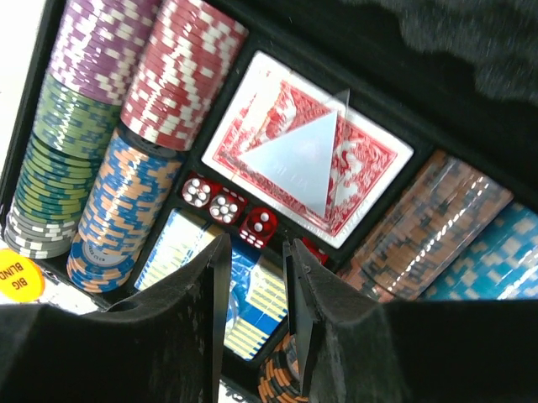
**What's the camera depth reading for the orange-yellow disc in cm? A rough figure will do.**
The distance from the camera to the orange-yellow disc is 27cm.

**what's the side-to-side gap from the fingers to the orange-yellow disc
Give it in cm. A rough figure will do.**
The left-right offset of the orange-yellow disc with respect to the end effector is 20cm left.

